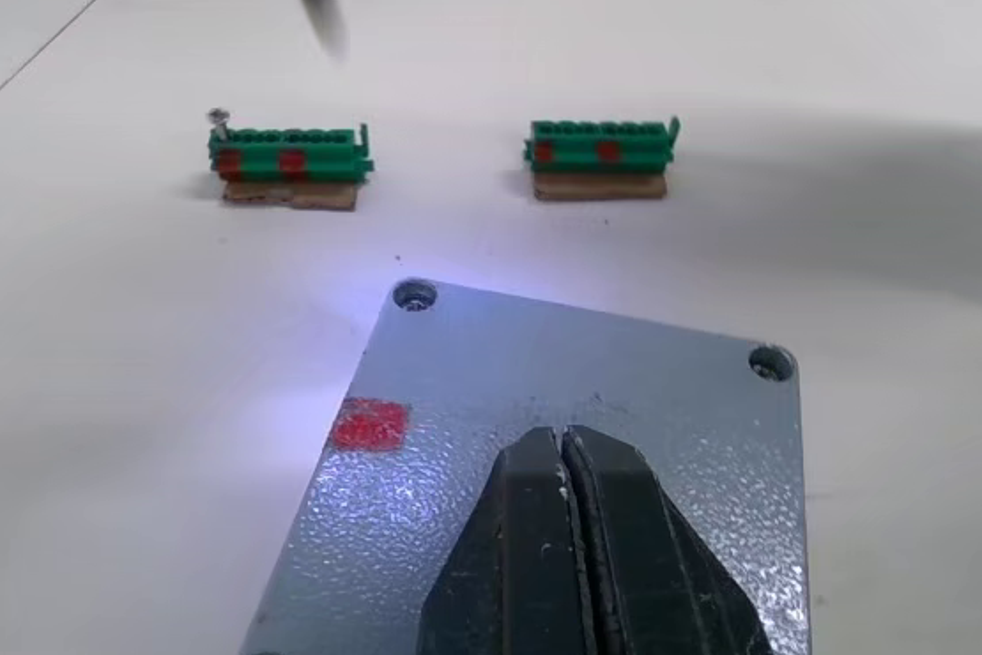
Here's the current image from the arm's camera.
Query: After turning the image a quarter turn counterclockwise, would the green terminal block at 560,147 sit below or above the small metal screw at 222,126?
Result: above
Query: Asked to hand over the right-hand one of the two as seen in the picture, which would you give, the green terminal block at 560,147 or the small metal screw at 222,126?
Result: the green terminal block
